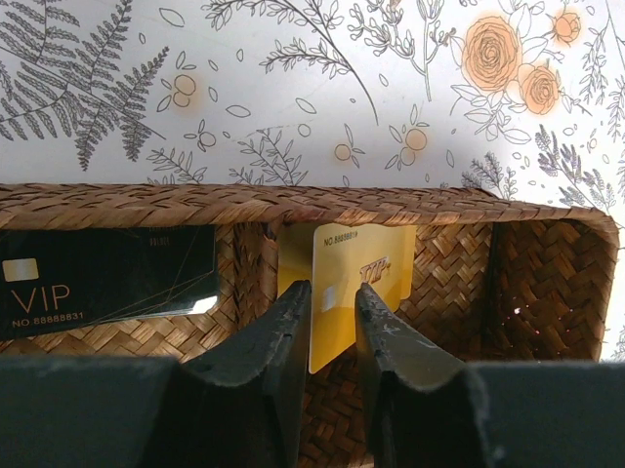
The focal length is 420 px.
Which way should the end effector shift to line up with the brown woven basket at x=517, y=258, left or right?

Relative to the gripper, the brown woven basket is on the right.

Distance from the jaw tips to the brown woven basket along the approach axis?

The approach depth from the fingertips to the brown woven basket is about 2.2 in.

